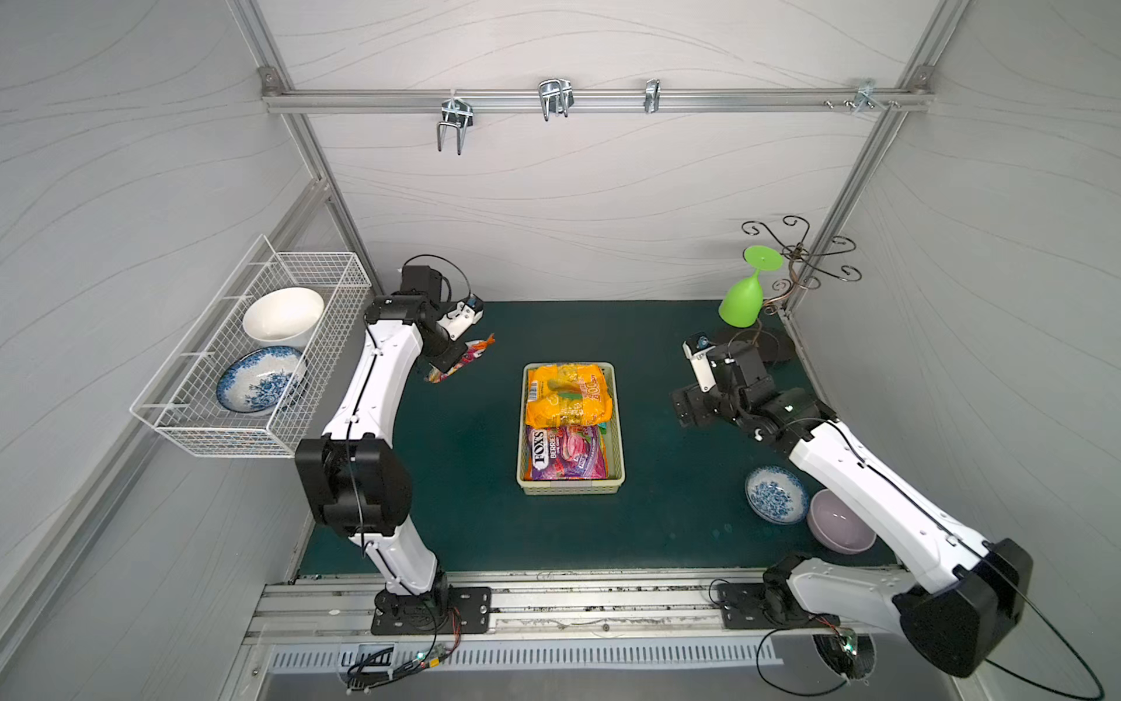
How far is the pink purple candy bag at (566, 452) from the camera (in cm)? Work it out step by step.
Real size ≈ 11.8 cm
Endpoints: (566, 424), (566, 480)
Size in the image = 480 - 424 = 56 px
Focal length ≈ 430 px
Depth = focal length × real size / size in the image = 430 × 11.8 / 56 = 90.6 cm
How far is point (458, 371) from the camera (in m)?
0.892
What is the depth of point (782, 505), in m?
0.862
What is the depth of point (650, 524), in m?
0.853
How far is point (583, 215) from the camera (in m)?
1.088
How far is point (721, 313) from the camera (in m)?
0.985
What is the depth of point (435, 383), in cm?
86.4
